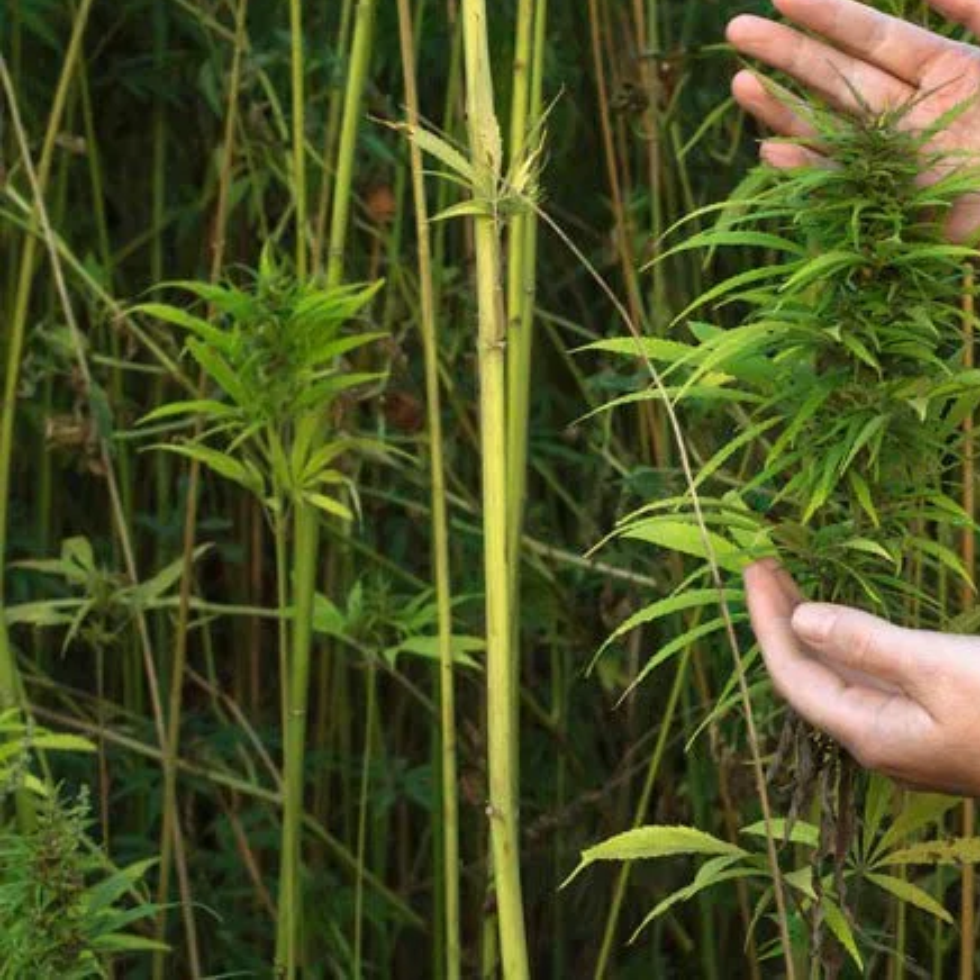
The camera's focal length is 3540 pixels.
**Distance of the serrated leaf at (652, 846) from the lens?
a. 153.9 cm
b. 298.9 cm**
a

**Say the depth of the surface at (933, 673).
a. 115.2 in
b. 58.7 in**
b

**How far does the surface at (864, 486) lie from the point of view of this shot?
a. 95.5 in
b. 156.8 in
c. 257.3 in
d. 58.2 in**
d

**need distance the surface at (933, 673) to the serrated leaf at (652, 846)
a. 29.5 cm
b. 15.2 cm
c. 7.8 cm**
b

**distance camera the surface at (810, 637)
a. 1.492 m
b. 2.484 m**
a

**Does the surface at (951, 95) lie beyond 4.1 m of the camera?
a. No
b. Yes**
a

